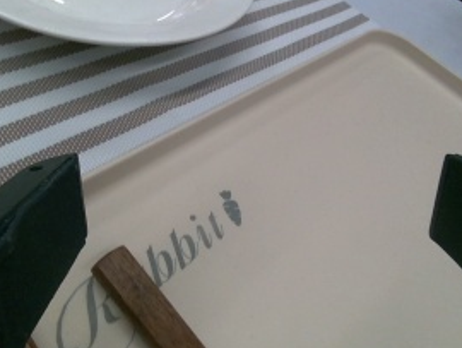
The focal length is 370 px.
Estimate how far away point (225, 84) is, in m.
0.250
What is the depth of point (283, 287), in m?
0.172
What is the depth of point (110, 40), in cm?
19.1
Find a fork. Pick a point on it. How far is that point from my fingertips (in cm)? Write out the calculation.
Where the fingertips would meet: pixel (252, 169), depth: about 11.2 cm
Fork: pixel (151, 307), depth: about 14.0 cm
Ahead = object depth - fingertip depth = 14.0 - 11.2 = 2.8 cm
Right of the fingertips: about -3.5 cm
Down from the fingertips: about 5.2 cm
Total distance = sqrt(ahead^2 + right^2 + down^2) = sqrt(2.8^2 + (-3.5)^2 + 5.2^2) = 6.9 cm
